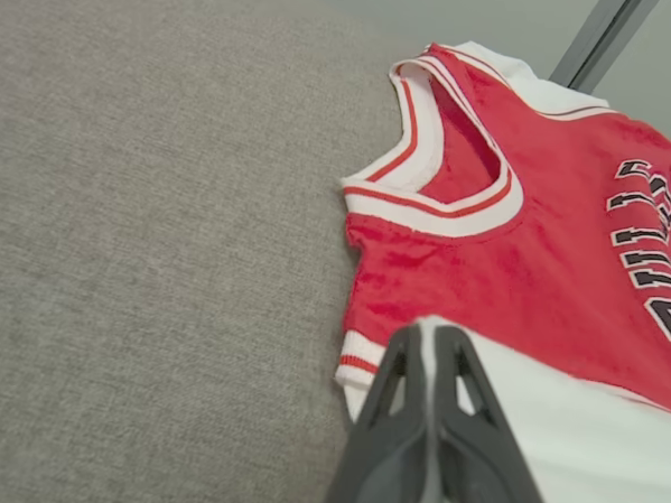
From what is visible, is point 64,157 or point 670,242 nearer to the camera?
point 64,157

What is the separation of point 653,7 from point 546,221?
1.871 ft

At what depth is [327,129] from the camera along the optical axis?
0.265 metres

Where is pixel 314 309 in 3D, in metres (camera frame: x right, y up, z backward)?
(-0.007, -0.020, -0.187)

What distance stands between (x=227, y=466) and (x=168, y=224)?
83 millimetres

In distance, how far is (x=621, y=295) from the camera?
235 millimetres

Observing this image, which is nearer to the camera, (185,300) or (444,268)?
(185,300)

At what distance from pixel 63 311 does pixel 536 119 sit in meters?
0.293

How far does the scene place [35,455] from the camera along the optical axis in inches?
5.43

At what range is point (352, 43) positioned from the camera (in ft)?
1.171

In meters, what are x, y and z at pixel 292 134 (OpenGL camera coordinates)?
(-0.017, 0.050, -0.251)

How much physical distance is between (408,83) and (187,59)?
123mm

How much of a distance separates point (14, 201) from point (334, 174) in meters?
0.112

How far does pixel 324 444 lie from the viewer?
6.22 inches

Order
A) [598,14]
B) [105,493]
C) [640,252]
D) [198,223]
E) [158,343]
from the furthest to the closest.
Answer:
[598,14] → [640,252] → [198,223] → [158,343] → [105,493]

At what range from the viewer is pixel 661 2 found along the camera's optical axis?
64.3 cm

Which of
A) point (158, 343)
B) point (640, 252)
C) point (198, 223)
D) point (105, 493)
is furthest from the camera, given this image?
point (640, 252)

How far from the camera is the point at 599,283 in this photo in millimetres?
236

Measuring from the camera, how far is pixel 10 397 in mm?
145

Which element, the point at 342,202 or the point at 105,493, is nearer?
the point at 105,493

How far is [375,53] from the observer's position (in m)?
0.360

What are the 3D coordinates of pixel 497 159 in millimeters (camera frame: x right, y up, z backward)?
(84, 48, -281)

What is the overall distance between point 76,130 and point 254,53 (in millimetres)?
113
